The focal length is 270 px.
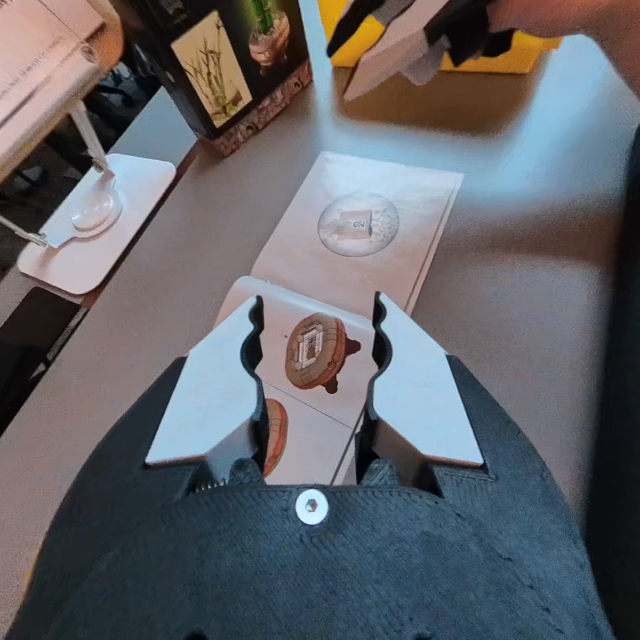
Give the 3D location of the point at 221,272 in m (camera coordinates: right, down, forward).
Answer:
(-0.113, -0.055, 0.309)

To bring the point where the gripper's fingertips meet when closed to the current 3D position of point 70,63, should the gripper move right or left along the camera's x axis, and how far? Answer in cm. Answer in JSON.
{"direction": "left", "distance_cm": 22.7}

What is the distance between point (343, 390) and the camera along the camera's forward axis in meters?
0.236

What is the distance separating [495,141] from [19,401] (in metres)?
0.614

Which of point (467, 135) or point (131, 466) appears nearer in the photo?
point (131, 466)

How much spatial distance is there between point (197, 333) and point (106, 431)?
12.8cm

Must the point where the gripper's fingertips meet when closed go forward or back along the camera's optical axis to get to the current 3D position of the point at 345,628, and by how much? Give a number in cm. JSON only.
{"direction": "back", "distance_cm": 11.5}

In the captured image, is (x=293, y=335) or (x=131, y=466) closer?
(x=131, y=466)

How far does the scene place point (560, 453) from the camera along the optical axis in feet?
0.634

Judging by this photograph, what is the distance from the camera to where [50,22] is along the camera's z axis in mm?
240

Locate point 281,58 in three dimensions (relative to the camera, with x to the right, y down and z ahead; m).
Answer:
(-0.051, -0.347, 0.356)

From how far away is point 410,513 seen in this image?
4.9 cm

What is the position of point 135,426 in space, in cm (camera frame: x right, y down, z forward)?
(-4.7, 2.7, 6.9)

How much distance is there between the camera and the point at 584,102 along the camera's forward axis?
0.981 ft

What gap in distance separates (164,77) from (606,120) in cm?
48.8

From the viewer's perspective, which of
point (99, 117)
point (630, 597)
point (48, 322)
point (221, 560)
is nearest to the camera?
point (221, 560)

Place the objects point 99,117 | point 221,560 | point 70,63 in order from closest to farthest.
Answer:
1. point 221,560
2. point 70,63
3. point 99,117

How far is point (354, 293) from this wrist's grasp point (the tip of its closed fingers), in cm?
12.2

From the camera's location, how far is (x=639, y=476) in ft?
0.541

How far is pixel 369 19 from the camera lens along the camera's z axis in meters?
0.339

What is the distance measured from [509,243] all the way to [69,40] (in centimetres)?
45.5

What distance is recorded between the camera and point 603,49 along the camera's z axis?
0.213 meters

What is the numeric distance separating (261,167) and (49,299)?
324 mm

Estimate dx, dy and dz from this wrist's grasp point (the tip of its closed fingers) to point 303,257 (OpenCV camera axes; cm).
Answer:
(-1.8, -5.5, 14.3)

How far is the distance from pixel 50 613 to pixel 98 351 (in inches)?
13.10

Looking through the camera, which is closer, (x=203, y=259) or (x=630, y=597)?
(x=630, y=597)

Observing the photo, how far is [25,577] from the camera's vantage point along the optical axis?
0.231 meters
